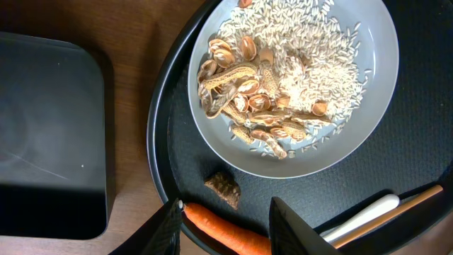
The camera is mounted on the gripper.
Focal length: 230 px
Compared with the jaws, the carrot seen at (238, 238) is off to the right.
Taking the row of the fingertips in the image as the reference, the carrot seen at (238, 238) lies below it.
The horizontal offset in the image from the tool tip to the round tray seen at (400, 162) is 201mm right.
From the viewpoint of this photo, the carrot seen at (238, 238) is 264mm away.
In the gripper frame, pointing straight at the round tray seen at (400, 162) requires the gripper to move down.
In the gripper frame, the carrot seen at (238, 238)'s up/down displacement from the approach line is 159mm down.
